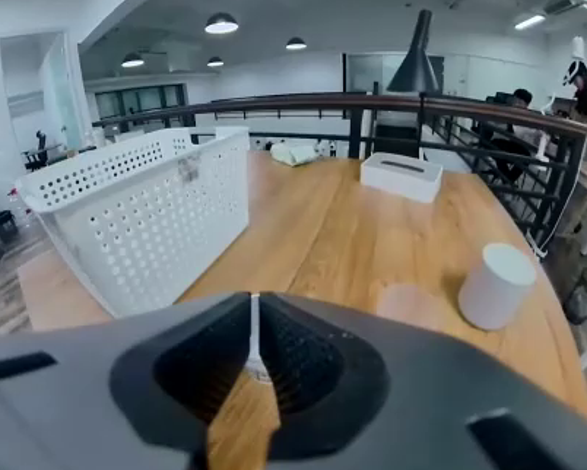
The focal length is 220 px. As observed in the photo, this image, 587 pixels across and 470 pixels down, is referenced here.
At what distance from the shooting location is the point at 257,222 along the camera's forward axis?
1.608 ft

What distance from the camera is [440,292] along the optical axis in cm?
33.1

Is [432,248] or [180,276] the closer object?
[180,276]

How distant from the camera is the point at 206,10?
3098 mm

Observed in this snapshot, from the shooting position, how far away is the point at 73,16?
991 millimetres

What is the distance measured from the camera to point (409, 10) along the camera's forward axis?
3517 mm

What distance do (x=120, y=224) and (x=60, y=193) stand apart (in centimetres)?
24.2

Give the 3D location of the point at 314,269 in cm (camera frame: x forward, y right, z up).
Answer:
(38.0, 3.6, -5.8)

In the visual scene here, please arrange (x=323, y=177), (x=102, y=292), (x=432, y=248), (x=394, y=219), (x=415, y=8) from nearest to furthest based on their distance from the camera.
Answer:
1. (x=102, y=292)
2. (x=432, y=248)
3. (x=394, y=219)
4. (x=323, y=177)
5. (x=415, y=8)

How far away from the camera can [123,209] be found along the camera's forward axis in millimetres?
178

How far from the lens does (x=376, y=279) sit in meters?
0.360

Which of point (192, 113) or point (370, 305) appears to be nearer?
point (370, 305)

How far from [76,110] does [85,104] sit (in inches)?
5.85

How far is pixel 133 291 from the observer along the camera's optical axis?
0.222 m

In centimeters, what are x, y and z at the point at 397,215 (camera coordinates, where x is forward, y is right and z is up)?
(51.0, 24.6, 3.9)

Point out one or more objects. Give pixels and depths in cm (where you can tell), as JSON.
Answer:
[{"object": "white cup", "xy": [500, 285]}, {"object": "basket", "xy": [148, 206], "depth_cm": 20.9}, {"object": "pink cup", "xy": [411, 301], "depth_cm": 32.3}]

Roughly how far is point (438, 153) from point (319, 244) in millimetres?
4363

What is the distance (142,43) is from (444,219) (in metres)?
6.565
